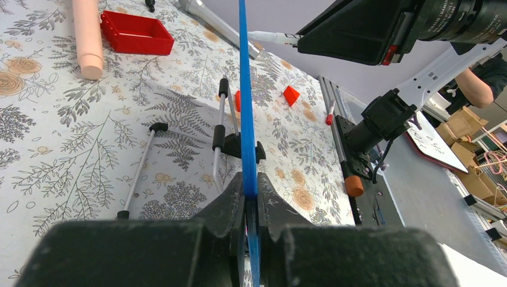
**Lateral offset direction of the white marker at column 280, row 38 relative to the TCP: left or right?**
I'm going with right.

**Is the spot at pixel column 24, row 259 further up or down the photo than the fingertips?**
In the photo, the spot at pixel column 24, row 259 appears further down.

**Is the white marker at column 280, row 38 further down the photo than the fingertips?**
No.

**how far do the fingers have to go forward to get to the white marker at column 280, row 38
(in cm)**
Roughly 15.6 centimetres.

